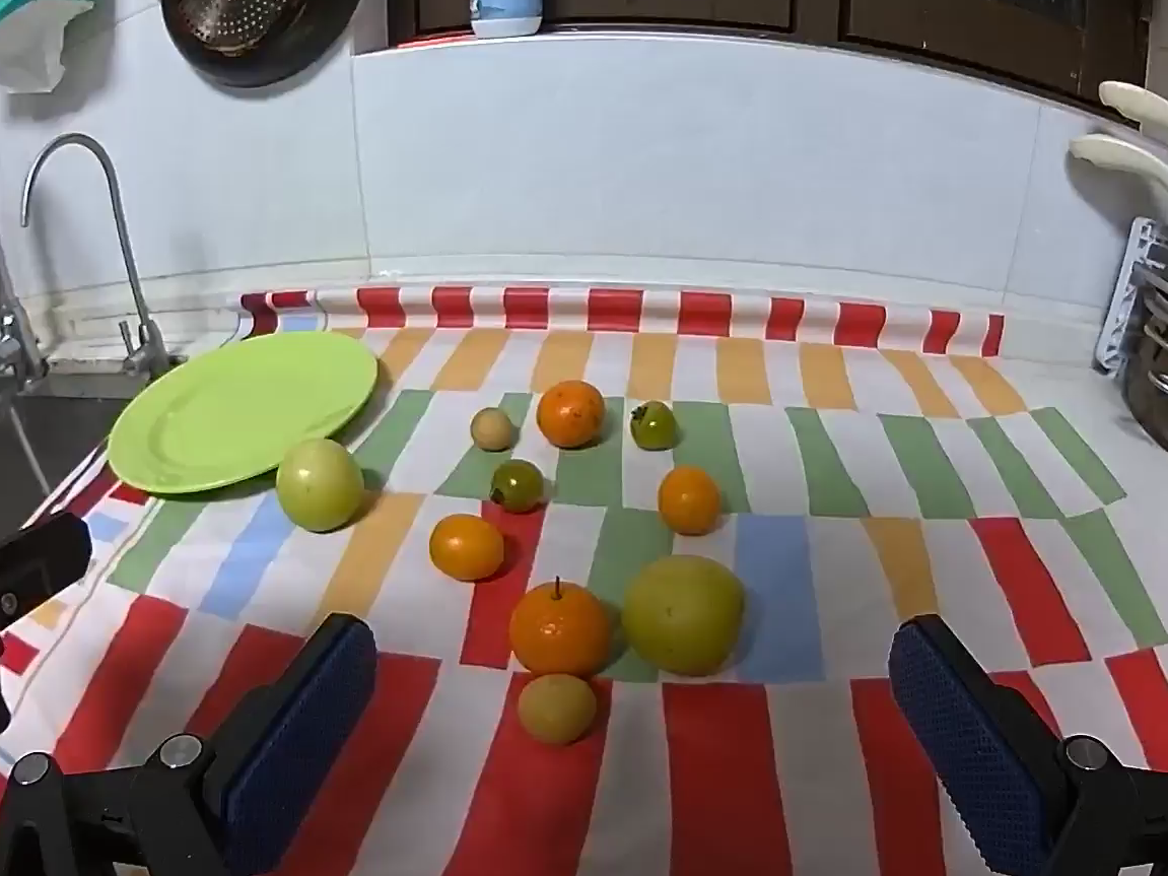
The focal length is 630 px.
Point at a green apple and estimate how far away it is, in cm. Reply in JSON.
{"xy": [683, 601], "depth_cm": 22.6}
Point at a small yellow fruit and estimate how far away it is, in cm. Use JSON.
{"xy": [553, 706], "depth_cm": 20.9}
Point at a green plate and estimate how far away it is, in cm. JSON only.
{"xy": [215, 422], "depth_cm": 39.0}
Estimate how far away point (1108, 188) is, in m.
0.434
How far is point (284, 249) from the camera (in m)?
0.516
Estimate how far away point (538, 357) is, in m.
0.485
